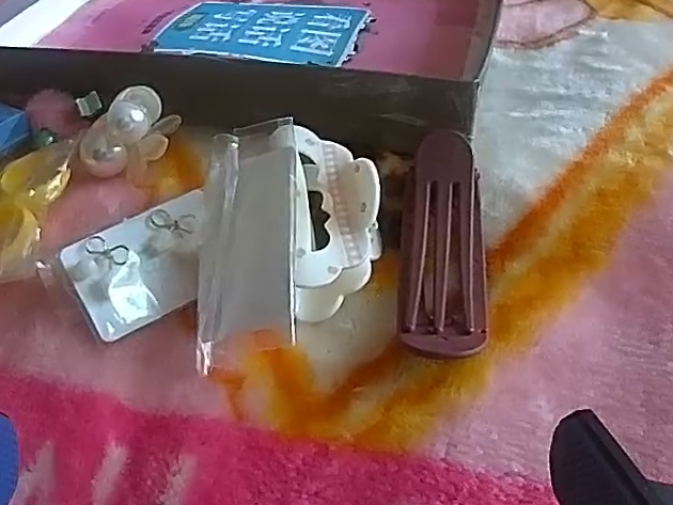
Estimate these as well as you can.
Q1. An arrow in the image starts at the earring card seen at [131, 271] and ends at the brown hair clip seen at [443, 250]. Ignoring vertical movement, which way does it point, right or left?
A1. Right

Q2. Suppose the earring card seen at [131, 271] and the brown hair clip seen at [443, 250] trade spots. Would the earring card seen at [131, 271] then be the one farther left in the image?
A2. No

